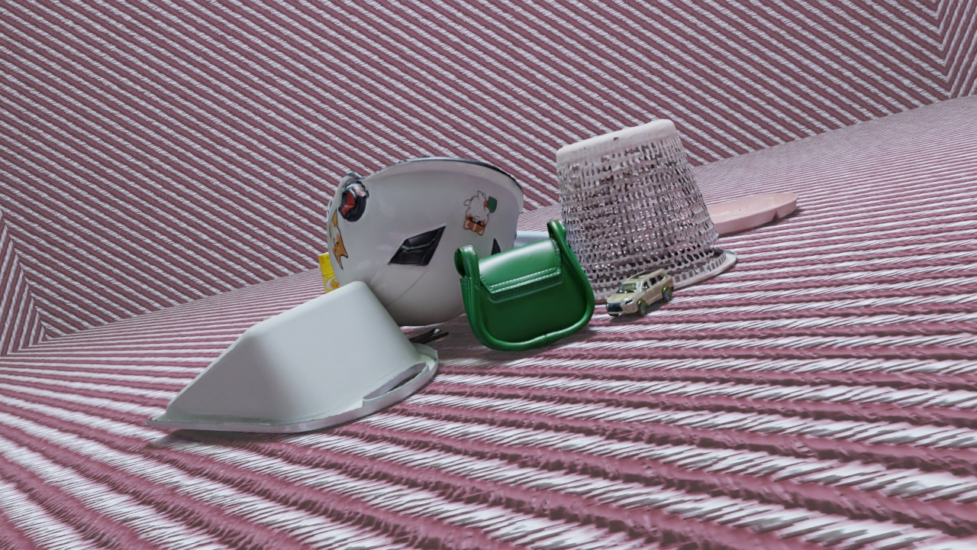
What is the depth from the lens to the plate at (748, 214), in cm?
115.6
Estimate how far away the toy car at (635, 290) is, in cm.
74.6
